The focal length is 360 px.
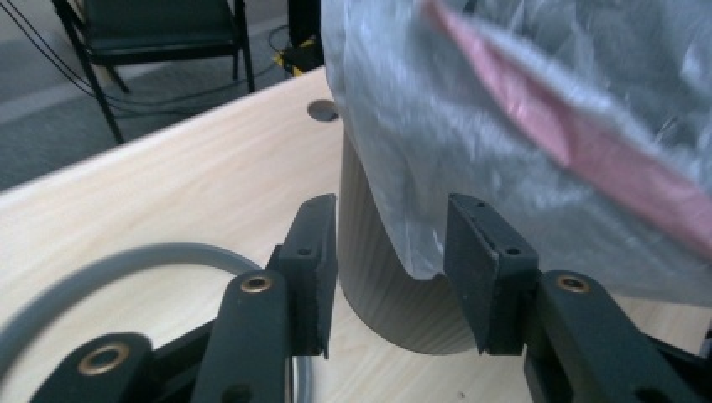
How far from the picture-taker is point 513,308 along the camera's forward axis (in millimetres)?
76

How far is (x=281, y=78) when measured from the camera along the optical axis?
5.193 feet

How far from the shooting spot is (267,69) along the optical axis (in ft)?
5.263

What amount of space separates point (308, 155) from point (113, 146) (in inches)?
42.87

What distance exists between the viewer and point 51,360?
29.5 centimetres

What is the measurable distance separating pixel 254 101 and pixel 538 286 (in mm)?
506

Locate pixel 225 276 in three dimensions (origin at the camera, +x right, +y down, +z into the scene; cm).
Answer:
(-12.8, 7.5, 35.9)

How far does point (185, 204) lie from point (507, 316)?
39.1cm

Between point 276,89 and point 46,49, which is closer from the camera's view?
point 276,89

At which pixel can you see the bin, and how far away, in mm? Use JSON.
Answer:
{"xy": [378, 277], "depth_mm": 271}

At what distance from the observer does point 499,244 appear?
0.077m

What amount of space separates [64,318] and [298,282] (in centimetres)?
35.3

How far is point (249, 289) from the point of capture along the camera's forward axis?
6.6cm

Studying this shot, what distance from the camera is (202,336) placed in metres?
0.064

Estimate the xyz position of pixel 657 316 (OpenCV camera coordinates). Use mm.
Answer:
(338, 129, 402)

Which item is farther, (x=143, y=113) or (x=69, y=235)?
(x=143, y=113)

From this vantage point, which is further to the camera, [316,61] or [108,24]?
[316,61]

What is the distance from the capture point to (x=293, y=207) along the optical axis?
41.7 centimetres
